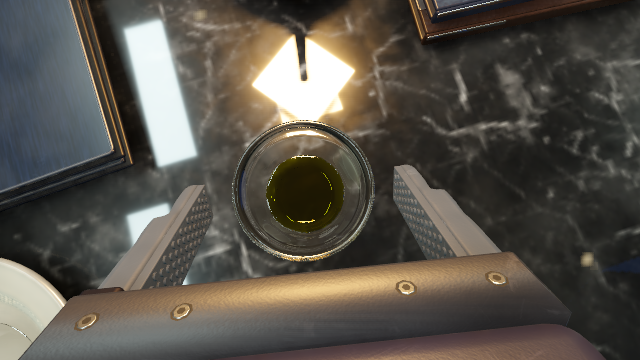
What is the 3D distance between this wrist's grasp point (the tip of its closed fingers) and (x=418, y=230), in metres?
0.063

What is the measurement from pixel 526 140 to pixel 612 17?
0.115 m

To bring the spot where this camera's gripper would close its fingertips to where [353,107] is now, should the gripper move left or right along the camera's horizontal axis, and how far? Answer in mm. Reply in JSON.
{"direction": "right", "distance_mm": 32}

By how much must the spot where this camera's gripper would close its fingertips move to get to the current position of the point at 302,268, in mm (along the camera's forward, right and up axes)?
(26, -1, -48)

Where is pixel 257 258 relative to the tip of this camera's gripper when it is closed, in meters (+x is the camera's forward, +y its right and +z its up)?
(0.026, -0.029, -0.043)

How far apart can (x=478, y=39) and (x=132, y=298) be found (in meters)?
0.245

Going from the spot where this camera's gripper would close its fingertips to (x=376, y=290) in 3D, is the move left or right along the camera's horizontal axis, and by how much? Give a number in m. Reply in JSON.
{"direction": "right", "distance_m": 0.022}

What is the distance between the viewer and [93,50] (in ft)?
0.638

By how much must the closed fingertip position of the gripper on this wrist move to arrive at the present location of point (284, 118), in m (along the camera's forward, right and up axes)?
(0.040, -0.014, 0.047)

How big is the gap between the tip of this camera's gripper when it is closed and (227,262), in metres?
0.070

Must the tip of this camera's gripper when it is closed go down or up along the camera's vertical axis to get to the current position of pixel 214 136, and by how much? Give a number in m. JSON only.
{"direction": "up", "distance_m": 0.035}

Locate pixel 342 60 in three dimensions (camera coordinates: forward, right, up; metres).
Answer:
(0.211, 0.015, 0.082)

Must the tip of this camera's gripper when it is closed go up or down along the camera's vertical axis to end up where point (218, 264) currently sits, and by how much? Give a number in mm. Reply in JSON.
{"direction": "down", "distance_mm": 46}

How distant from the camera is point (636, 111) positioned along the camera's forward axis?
0.206 meters

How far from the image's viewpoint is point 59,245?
0.624ft

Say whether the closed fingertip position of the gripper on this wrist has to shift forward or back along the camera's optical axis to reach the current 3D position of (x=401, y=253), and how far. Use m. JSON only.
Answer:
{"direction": "forward", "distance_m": 0.027}

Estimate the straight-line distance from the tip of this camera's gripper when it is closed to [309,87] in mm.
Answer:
82

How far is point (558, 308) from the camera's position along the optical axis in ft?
0.201

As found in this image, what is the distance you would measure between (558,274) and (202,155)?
0.776 feet

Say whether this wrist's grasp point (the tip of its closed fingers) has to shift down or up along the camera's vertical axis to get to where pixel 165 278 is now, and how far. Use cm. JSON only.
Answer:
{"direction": "down", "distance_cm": 2.9}
